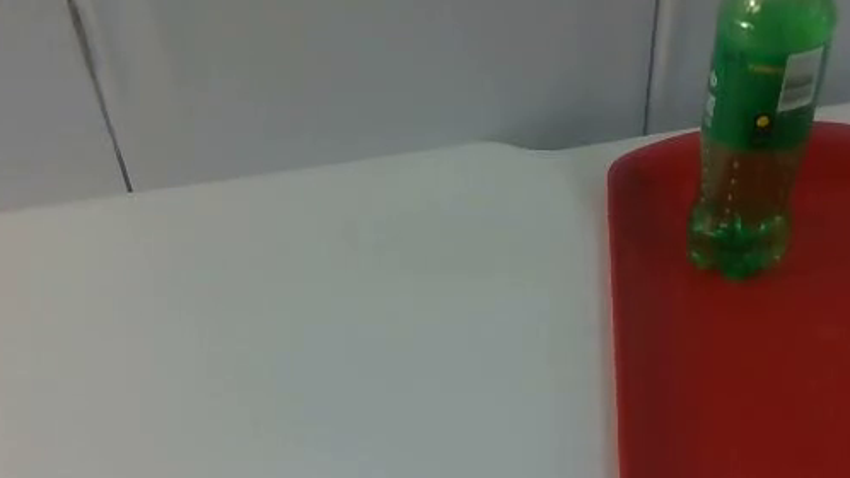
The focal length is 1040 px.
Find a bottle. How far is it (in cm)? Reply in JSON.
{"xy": [775, 17], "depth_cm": 54.3}
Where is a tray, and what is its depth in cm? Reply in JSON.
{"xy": [803, 403], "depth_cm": 57.6}
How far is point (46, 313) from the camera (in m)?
0.662
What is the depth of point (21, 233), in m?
0.726
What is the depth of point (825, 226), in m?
0.694
